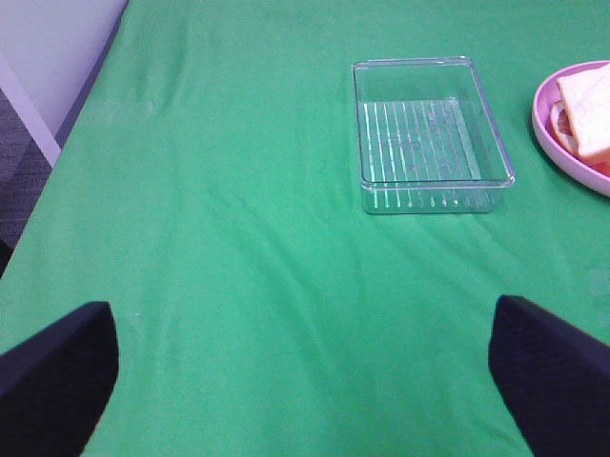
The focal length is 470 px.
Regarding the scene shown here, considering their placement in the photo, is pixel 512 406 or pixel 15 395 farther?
pixel 512 406

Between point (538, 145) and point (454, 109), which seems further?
point (454, 109)

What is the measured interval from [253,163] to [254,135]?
0.145 feet

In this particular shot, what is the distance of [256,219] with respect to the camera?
0.456 meters

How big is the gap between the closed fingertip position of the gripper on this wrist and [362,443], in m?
0.247

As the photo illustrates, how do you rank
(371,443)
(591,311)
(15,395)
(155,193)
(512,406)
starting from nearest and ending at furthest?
(15,395)
(512,406)
(371,443)
(591,311)
(155,193)

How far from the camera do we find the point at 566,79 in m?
0.519

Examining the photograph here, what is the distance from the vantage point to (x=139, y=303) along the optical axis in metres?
0.404

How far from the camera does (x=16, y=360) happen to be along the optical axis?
0.288 ft

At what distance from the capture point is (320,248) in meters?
0.430

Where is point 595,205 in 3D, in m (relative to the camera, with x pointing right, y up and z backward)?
(0.277, 0.002, -0.450)

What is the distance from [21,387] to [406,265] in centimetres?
36.2

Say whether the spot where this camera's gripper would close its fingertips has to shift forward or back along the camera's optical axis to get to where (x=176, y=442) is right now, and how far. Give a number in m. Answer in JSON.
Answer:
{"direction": "forward", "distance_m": 0.212}

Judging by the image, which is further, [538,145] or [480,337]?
[538,145]

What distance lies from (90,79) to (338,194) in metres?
0.412

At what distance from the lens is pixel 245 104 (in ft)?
1.878

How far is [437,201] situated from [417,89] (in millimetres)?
172

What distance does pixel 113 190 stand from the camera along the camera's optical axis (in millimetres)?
489

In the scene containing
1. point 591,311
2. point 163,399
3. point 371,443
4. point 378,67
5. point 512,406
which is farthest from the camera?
point 378,67

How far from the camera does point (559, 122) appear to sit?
0.491 metres

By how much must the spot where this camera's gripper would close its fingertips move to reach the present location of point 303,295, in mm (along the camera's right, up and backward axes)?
(0, -43, -279)

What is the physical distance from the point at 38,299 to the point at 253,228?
194mm

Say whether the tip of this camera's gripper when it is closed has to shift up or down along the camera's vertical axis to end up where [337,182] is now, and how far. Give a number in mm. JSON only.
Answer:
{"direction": "up", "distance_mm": 58}

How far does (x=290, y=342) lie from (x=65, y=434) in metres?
0.287

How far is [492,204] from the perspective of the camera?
447 millimetres

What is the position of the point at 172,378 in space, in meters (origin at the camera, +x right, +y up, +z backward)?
(-0.099, -0.130, -0.361)

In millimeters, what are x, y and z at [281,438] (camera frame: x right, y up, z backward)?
(-15, -161, -331)
